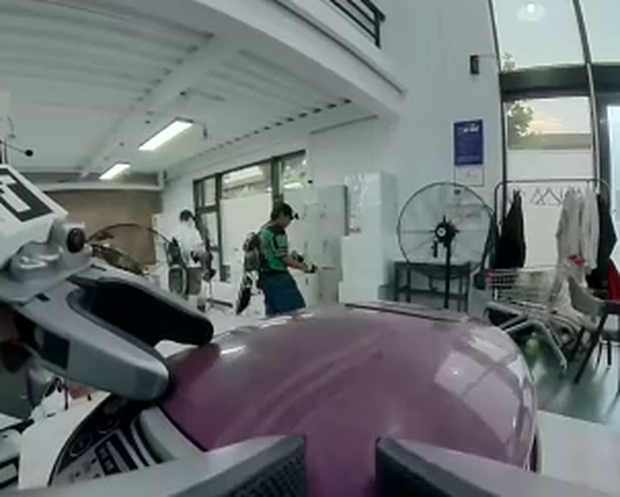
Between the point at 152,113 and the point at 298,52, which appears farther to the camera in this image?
the point at 152,113

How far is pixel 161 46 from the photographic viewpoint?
7.482 feet

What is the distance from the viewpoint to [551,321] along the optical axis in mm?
2123

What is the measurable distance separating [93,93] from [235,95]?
1.520m

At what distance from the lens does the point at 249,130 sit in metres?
4.683

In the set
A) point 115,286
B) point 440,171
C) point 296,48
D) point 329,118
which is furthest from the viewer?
point 329,118

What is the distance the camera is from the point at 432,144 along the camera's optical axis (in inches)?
122.39

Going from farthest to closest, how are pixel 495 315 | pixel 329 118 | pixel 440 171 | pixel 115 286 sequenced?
pixel 329 118 > pixel 440 171 > pixel 495 315 > pixel 115 286

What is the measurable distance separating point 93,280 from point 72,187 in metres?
6.084

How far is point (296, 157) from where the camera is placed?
4.579 metres

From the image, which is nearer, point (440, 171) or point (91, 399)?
point (91, 399)

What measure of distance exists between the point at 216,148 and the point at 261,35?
3.735m

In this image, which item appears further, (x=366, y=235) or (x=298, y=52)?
(x=366, y=235)

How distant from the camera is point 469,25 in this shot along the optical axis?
108.67 inches

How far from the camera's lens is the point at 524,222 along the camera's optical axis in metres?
2.648

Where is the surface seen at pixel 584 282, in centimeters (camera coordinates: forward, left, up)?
(210.2, -235.4, -22.7)

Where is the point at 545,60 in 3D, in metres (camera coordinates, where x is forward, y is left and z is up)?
(2.471, -2.314, 2.004)

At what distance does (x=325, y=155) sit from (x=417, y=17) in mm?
2000

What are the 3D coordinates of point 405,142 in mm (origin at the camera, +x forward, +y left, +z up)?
(3308, -1033, 1188)

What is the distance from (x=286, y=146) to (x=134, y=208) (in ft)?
10.155

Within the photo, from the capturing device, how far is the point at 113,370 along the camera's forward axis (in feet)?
0.474

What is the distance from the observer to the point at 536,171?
2640 mm

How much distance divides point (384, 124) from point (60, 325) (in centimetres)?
375.8
